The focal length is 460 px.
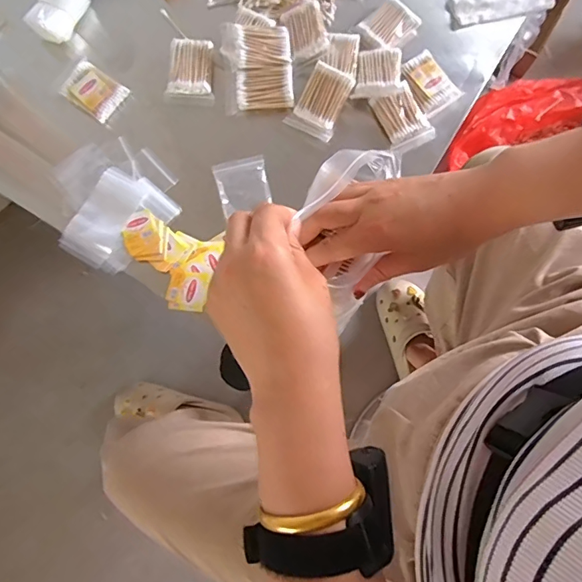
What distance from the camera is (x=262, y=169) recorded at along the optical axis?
0.590 m

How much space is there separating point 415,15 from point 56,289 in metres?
0.896

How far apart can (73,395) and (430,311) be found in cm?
76.0

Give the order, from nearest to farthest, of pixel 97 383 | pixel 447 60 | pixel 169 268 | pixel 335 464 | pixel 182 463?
pixel 335 464
pixel 182 463
pixel 169 268
pixel 447 60
pixel 97 383

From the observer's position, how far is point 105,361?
1.058 metres

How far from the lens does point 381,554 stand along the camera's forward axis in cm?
27.8

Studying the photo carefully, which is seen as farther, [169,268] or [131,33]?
[131,33]

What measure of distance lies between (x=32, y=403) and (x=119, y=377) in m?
0.180

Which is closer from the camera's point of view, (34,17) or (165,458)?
(165,458)

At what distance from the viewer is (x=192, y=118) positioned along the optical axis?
0.620 metres

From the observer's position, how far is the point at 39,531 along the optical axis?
935 millimetres

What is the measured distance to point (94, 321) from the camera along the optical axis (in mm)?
1073

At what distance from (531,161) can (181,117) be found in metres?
0.466

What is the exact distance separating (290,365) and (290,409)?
0.026 metres

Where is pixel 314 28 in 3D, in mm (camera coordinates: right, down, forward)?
(31, -349, 608)

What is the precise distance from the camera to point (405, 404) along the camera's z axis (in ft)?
1.521

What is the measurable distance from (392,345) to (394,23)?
604 mm

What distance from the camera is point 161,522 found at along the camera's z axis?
453mm

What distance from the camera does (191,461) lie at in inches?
18.45

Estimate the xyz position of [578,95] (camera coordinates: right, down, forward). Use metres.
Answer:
(0.629, -0.429, 1.011)

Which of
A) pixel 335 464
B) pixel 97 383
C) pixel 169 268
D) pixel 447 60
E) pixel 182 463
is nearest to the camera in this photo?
pixel 335 464

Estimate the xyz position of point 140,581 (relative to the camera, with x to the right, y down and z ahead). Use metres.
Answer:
(-0.294, 0.567, 0.910)

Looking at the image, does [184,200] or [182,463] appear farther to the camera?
[184,200]
